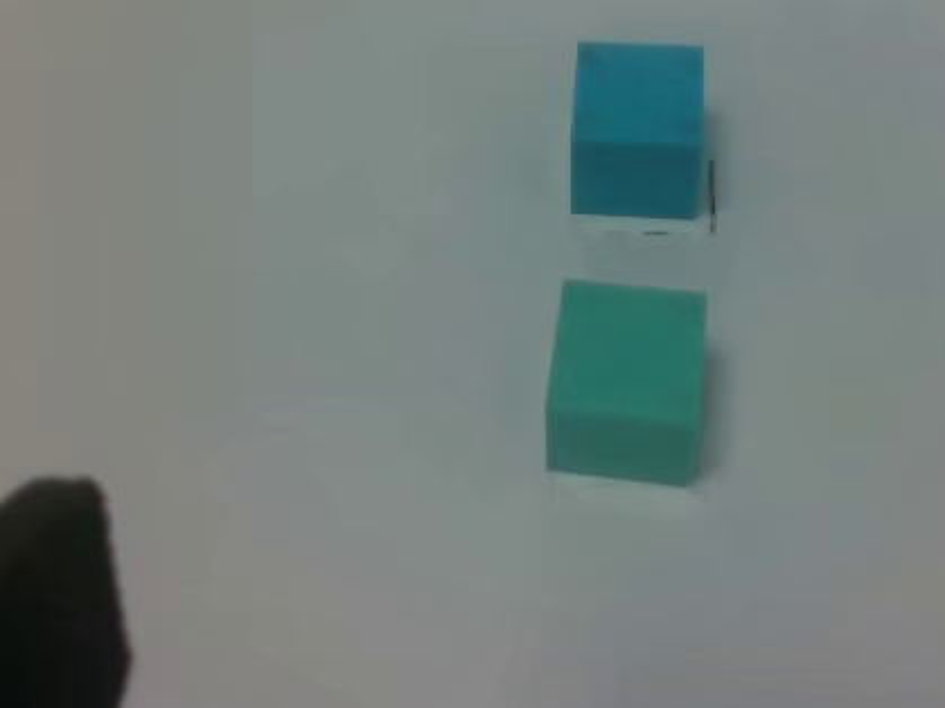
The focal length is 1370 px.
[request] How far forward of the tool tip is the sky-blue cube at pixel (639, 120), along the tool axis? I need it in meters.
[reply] 0.292 m.
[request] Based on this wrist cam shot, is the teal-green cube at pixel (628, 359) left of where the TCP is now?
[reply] No.
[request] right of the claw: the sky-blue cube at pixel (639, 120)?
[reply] Yes.
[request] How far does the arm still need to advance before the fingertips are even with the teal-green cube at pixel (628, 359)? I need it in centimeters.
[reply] 22.3 cm.
